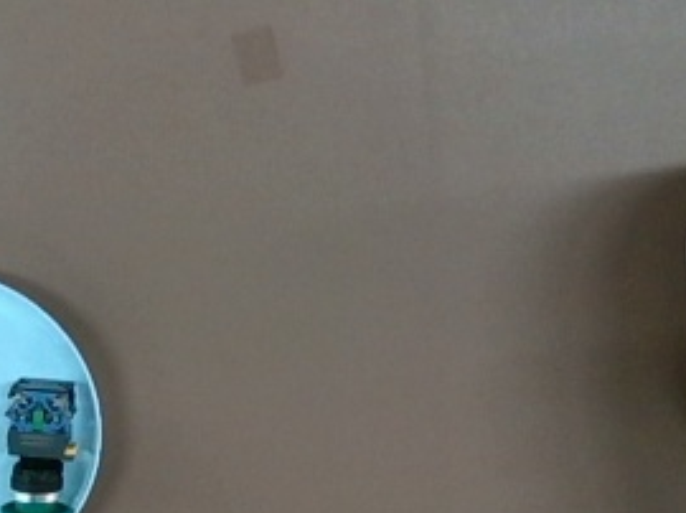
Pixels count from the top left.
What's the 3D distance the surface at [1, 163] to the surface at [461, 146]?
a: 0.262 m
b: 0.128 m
a: 0.262 m
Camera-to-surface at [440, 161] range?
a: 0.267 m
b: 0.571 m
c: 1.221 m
b: 0.571 m
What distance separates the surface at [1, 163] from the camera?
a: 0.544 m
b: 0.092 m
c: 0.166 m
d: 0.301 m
a: 0.544 m
